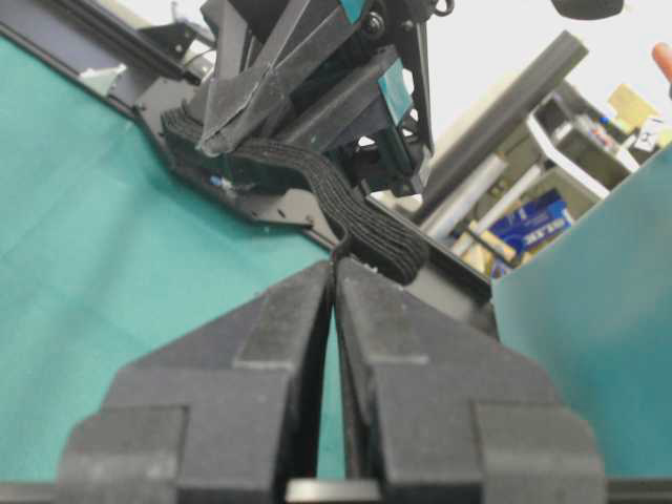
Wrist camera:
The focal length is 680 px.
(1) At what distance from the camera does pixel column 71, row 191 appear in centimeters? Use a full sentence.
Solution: Pixel column 71, row 191 lies at roughly 50.4 centimeters from the camera.
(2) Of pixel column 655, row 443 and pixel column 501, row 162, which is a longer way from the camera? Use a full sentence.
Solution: Comparing pixel column 501, row 162 and pixel column 655, row 443, the more distant object is pixel column 501, row 162.
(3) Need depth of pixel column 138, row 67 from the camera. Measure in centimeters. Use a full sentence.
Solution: Judging by eye, pixel column 138, row 67 is 72.2 centimeters from the camera.
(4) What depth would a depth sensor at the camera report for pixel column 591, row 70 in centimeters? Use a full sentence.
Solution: The camera is separated from pixel column 591, row 70 by 308.0 centimeters.
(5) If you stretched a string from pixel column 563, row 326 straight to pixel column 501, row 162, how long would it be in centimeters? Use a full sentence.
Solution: Pixel column 563, row 326 and pixel column 501, row 162 sit about 242.0 centimeters from each other.
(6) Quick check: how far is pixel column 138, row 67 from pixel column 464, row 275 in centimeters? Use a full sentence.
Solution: Pixel column 138, row 67 and pixel column 464, row 275 sit about 46.3 centimeters from each other.
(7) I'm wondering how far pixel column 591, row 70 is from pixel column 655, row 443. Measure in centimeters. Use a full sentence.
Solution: The Euclidean distance from pixel column 655, row 443 to pixel column 591, row 70 measures 288.9 centimeters.
